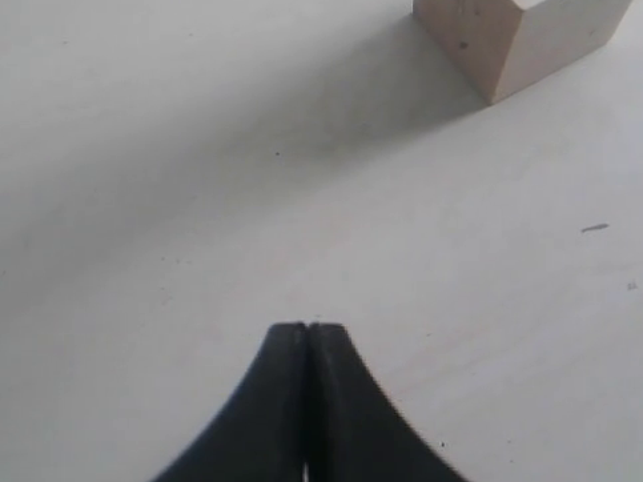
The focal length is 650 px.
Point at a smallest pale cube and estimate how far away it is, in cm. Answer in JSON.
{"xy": [511, 31], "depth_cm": 30.3}
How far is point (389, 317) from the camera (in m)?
0.319
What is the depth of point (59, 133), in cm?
37.8
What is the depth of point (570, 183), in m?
0.339
